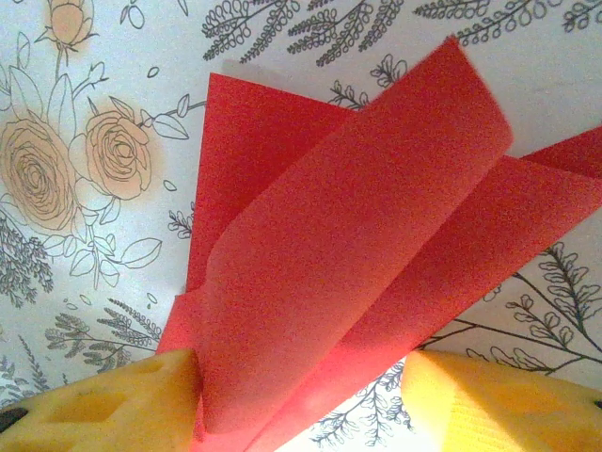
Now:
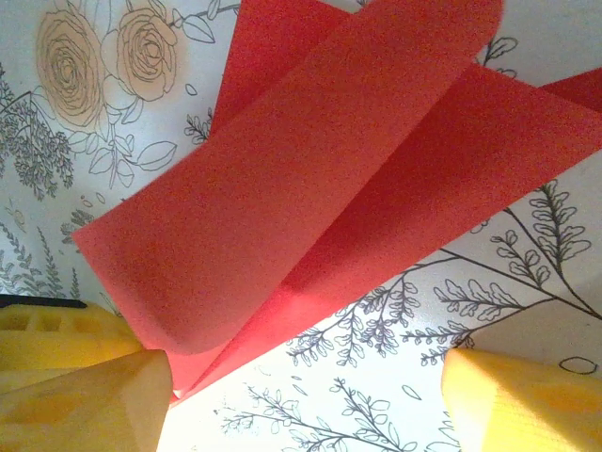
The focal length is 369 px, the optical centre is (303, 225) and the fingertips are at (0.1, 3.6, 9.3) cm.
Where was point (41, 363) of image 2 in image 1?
out of view
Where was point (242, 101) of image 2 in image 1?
[225, 193]
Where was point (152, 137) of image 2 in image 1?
[135, 234]
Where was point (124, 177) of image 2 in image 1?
[109, 277]
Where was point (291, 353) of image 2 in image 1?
[314, 439]
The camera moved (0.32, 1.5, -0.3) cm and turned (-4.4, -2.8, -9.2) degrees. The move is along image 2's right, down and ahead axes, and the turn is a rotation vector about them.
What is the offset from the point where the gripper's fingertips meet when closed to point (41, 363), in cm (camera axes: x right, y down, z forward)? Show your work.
In image 1: out of view, so can't triangulate
Estimated depth ≈ 13.1 cm
Right of the camera ≈ -9.5 cm
Down from the camera ≈ 5.0 cm
From the fingertips = (right, down, depth) - fingertips = (-9.5, 5.0, 13.1) - (0.1, 3.6, 9.3) = (-9.6, 1.4, 3.8) cm
Is that point where the fingertips would close? no
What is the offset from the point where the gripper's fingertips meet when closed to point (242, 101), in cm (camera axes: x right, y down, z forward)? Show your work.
In image 1: (225, 193)
Lens distortion: small
Without the rotation = (225, 193) rotated by (4.4, 2.8, 9.2) degrees = (251, 154)
Parallax in y = 154 - 101 = 53 px
Pixels from centre = 154 - 225 = -71 px
Depth = (focal length · move down - pixels from centre · move ahead) / parallax = (369 · 1.5 - (-71) · (-0.3)) / 53 = (553.5 - 21.3) / 53 = 532.2 / 53 = 10.0 cm
Right of the camera = (x - centre x) · depth / focal length = (242 - 303) · 10.0 / 369 = -1.7 cm
Down from the camera = (y - centre y) · depth / focal length = (101 - 225) · 10.0 / 369 = -3.4 cm
From the fingertips = (right, down, depth) - fingertips = (-1.7, -3.4, 10.0) - (0.1, 3.6, 9.3) = (-1.8, -7.0, 0.7) cm
Is that point where the fingertips would close? no
